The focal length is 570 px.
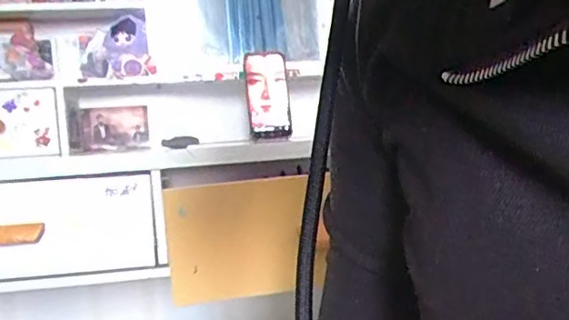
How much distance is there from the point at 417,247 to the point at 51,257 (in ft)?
2.179

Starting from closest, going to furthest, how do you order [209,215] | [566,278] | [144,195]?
[566,278]
[209,215]
[144,195]

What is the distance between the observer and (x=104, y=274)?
0.773m

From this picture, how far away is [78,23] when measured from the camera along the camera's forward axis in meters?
1.092

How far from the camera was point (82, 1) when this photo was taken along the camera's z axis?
104.5 centimetres

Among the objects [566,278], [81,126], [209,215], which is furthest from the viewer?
[81,126]

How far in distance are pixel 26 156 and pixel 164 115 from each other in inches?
10.64

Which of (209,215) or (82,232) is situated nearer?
(209,215)

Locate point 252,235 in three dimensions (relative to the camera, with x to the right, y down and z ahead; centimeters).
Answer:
(-3.5, 8.2, 61.7)

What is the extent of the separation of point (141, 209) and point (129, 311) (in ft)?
1.318

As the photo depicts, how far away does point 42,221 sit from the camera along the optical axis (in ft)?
2.487

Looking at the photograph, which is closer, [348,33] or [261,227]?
[348,33]

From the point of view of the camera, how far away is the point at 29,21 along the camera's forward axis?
1054 millimetres

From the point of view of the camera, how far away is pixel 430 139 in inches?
8.84

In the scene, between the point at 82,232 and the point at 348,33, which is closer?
the point at 348,33

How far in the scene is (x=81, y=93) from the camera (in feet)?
3.603

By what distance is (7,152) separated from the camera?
97.0cm

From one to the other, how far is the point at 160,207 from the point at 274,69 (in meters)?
0.357

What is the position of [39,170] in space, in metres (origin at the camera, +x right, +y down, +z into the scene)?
(-0.417, 0.018, 0.969)

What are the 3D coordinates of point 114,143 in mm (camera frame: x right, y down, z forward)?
(-334, -33, 1116)

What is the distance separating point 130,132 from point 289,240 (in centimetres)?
59.5

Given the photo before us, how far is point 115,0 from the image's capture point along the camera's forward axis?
1045mm

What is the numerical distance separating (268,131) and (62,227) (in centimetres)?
38.6
